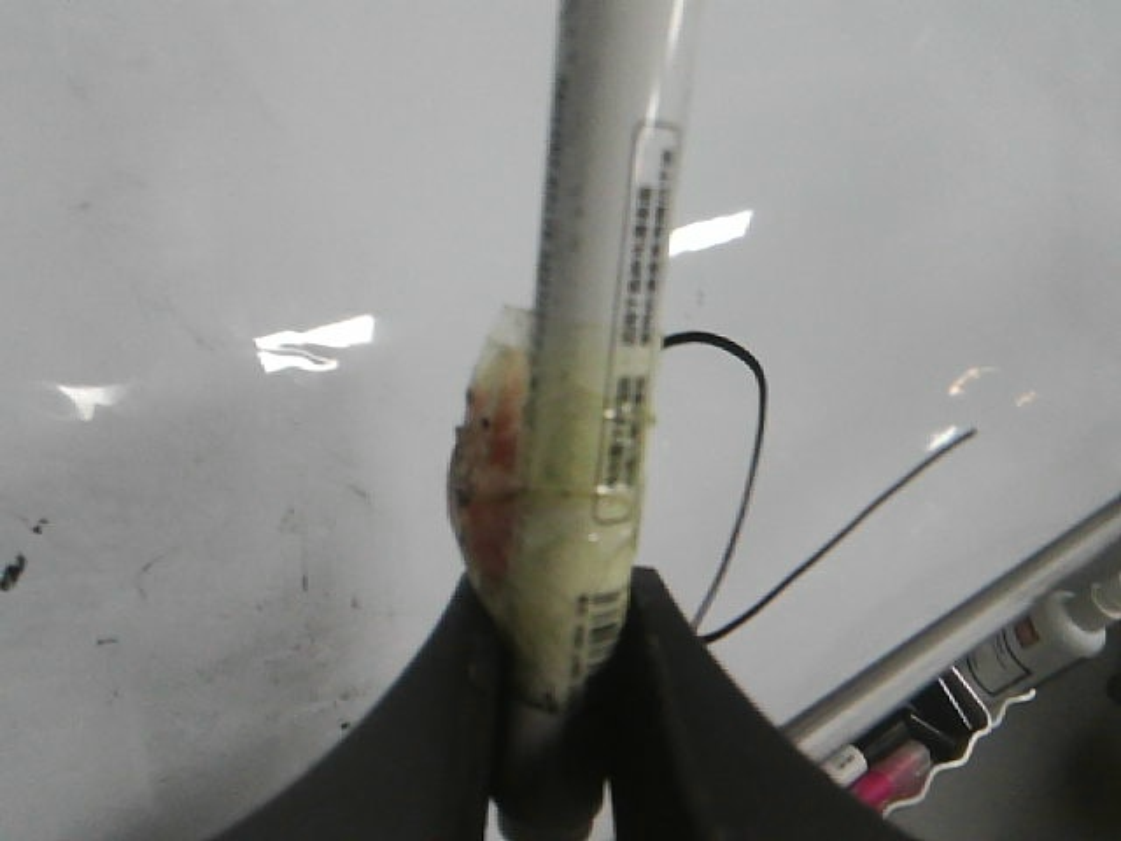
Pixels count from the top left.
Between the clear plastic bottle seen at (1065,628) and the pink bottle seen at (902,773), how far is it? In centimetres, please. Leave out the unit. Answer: 14.1
